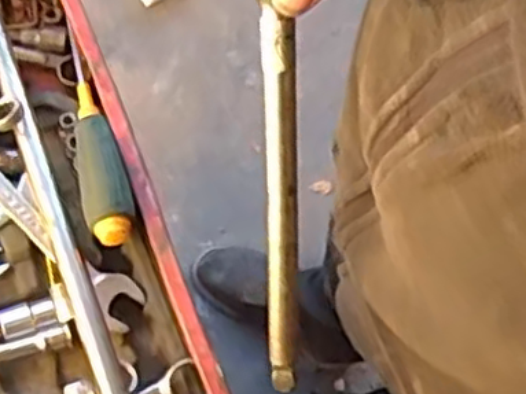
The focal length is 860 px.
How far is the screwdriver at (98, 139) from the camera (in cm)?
61.6
